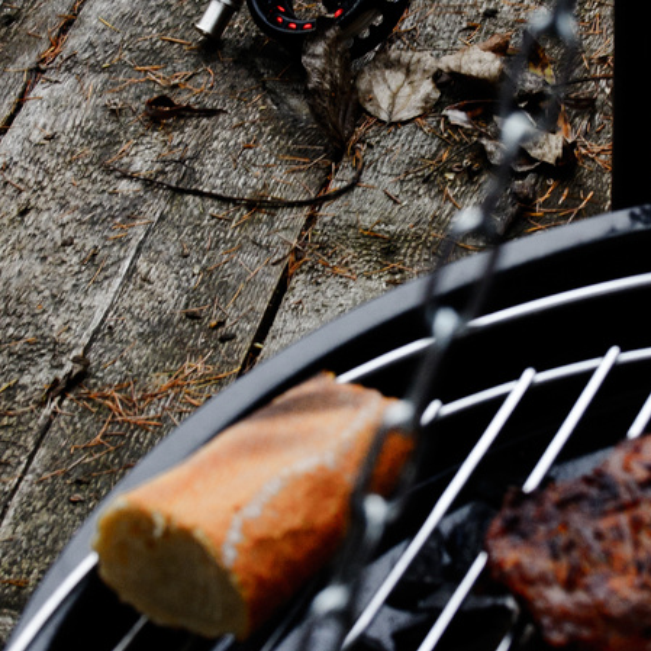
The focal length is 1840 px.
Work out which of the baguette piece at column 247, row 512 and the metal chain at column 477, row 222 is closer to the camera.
The metal chain.
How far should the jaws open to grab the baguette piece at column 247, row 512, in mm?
63 millimetres.
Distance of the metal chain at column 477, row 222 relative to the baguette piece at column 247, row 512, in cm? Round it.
19 centimetres.
